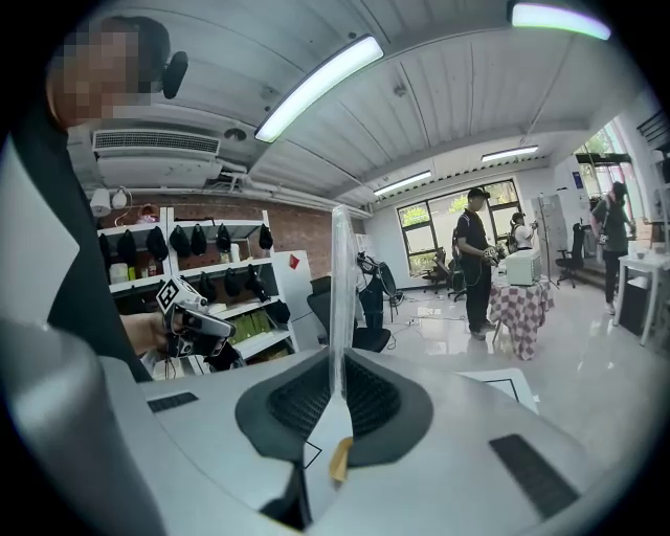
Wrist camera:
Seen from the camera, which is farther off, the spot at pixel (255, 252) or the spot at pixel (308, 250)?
spot at pixel (308, 250)

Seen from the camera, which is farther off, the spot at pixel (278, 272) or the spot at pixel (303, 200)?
spot at pixel (303, 200)

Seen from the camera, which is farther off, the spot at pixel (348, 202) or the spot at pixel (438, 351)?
spot at pixel (348, 202)

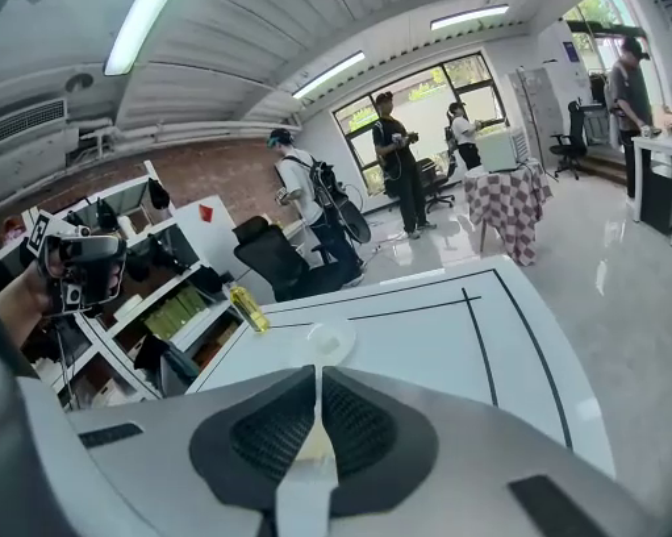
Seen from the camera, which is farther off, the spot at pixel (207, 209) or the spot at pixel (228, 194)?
spot at pixel (228, 194)

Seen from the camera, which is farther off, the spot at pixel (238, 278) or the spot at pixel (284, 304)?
spot at pixel (238, 278)

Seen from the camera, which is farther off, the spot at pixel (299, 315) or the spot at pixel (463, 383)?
spot at pixel (299, 315)

